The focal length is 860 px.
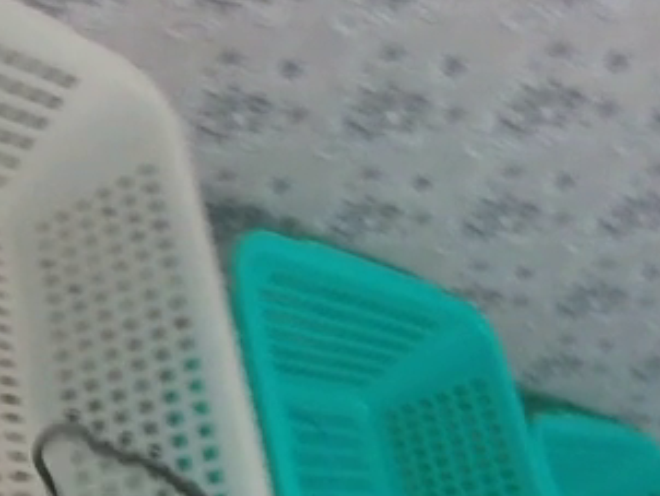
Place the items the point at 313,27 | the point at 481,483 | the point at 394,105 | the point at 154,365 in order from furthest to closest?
the point at 481,483 → the point at 394,105 → the point at 313,27 → the point at 154,365

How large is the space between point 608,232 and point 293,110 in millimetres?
227

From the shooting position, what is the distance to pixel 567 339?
0.660 meters

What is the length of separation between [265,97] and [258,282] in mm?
106

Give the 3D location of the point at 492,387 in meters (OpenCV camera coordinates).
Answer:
(0.111, 0.096, 0.589)

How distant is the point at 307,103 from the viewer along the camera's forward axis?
491mm

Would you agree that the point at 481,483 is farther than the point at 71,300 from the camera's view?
Yes

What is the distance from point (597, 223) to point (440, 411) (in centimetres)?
16.4

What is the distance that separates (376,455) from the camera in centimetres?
60.8

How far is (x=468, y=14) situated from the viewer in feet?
1.486

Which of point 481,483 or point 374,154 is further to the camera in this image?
point 481,483

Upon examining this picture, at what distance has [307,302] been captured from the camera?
500 mm

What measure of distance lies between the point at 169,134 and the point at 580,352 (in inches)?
15.43

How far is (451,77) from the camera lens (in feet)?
1.579

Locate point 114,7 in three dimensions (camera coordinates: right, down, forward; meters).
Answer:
(-0.110, -0.122, 0.442)

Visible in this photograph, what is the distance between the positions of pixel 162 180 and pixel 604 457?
49.1cm

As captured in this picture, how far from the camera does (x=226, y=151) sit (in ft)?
1.689

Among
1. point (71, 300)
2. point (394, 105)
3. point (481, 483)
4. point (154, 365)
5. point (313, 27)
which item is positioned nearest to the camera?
point (154, 365)

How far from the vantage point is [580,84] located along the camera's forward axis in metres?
0.487

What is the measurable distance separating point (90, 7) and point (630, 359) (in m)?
0.479

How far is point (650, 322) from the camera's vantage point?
645 millimetres

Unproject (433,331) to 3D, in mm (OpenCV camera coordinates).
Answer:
(70, 57, 589)

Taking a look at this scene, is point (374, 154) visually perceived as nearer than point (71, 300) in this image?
No
